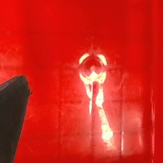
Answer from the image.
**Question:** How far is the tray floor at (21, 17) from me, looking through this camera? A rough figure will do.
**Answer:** Around 32 cm

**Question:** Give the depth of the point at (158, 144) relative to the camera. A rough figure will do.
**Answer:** Around 35 cm

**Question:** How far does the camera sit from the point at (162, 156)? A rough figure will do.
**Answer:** Around 35 cm

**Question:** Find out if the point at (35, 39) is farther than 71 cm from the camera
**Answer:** No

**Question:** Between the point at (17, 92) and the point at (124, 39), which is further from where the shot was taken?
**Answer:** The point at (124, 39)

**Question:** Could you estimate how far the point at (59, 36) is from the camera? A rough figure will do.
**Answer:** Around 33 cm

